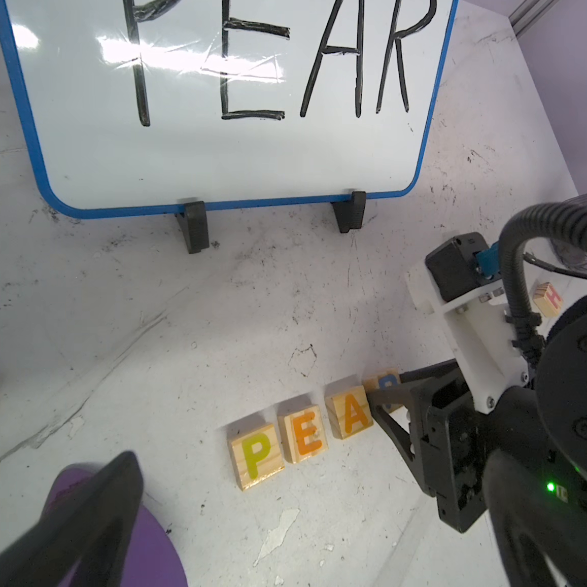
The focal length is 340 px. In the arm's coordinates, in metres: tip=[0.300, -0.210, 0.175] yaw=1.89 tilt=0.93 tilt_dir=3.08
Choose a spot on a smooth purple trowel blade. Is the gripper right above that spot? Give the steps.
Smooth purple trowel blade: at (151, 566)
Going straight down, the gripper lands at: (214, 441)
Error right in the image ~ -0.031 m
Error up in the image ~ -0.053 m
Image right, in the arm's axes = (cos(yaw), sin(yaw)) = (cos(1.89), sin(1.89)) = (-0.314, 0.949)
Image up, in the arm's axes = (-sin(yaw), cos(yaw)) = (-0.949, -0.314)
Move = error right * image right + error up * image up = -0.031 * (-0.314, 0.949) + (-0.053) * (-0.949, -0.314) = (0.060, -0.013) m
Goal = tip + move = (0.300, -0.210) + (0.060, -0.013) = (0.360, -0.223) m
Length of the move = sqrt(0.060**2 + (-0.013)**2) = 0.061 m
Lined up (within 0.02 m)? 0.061 >= 0.02, so no
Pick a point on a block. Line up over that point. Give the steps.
Block: at (256, 450)
Going straight down, the gripper lands at: (214, 441)
Error right in the image ~ 0.025 m
Error up in the image ~ -0.005 m
Image right, in the arm's axes = (cos(yaw), sin(yaw)) = (cos(1.89), sin(1.89)) = (-0.314, 0.949)
Image up, in the arm's axes = (-sin(yaw), cos(yaw)) = (-0.949, -0.314)
Move = error right * image right + error up * image up = 0.025 * (-0.314, 0.949) + (-0.005) * (-0.949, -0.314) = (-0.003, 0.025) m
Goal = tip + move = (0.300, -0.210) + (-0.003, 0.025) = (0.297, -0.185) m
Length of the move = sqrt((-0.003)**2 + 0.025**2) = 0.025 m
Lined up to begin with (within 0.02 m)? 0.025 >= 0.02, so no
